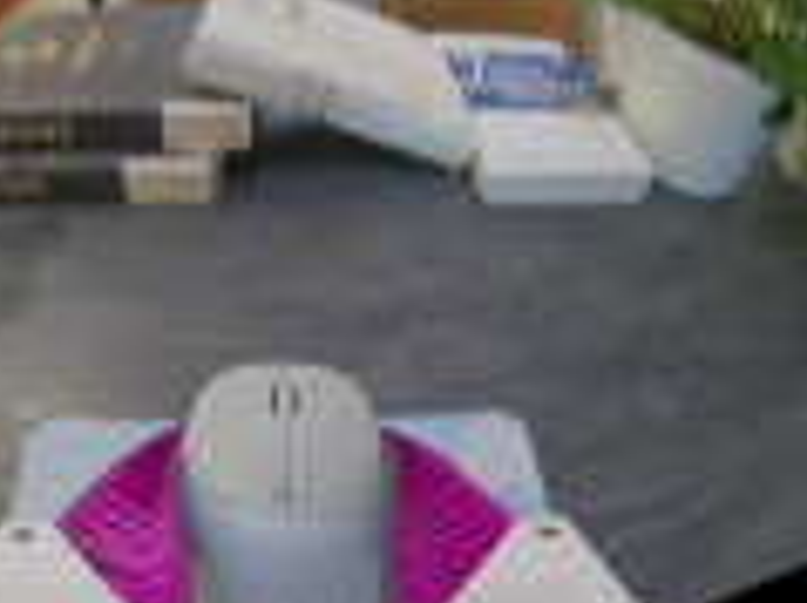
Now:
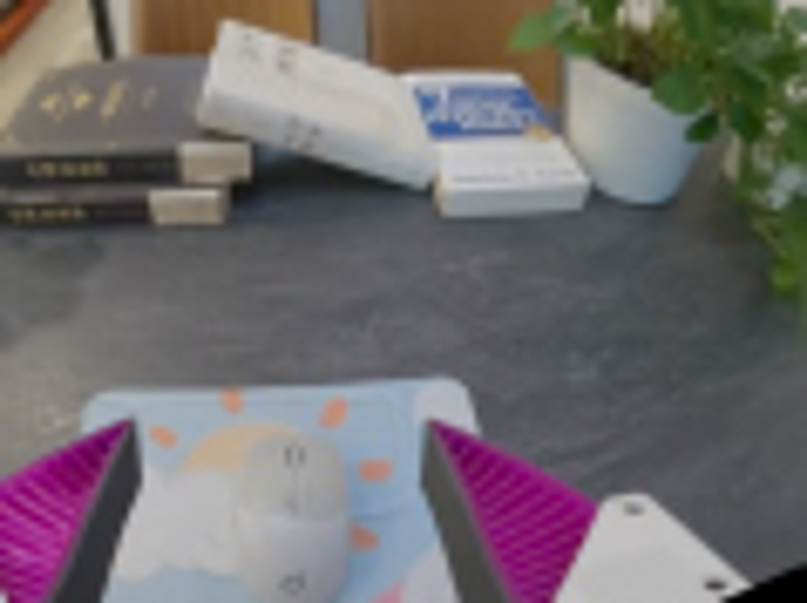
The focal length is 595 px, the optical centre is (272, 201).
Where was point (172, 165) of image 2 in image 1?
[153, 129]
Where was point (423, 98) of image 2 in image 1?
[457, 62]
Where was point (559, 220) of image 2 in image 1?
[618, 212]
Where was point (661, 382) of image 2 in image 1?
[740, 413]
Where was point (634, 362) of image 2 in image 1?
[711, 388]
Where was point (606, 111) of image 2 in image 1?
[675, 85]
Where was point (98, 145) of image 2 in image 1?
[63, 102]
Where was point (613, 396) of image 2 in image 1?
[691, 431]
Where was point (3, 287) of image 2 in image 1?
out of view
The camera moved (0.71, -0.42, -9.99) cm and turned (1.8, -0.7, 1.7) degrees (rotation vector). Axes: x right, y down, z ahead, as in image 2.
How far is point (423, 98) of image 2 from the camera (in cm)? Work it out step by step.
Match in image 1: (457, 62)
Lens distortion: too large to triangulate
Depth ≈ 59.3 cm
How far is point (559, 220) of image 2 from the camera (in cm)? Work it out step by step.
Match in image 1: (618, 212)
Lens distortion: too large to triangulate
Depth ≈ 48.3 cm
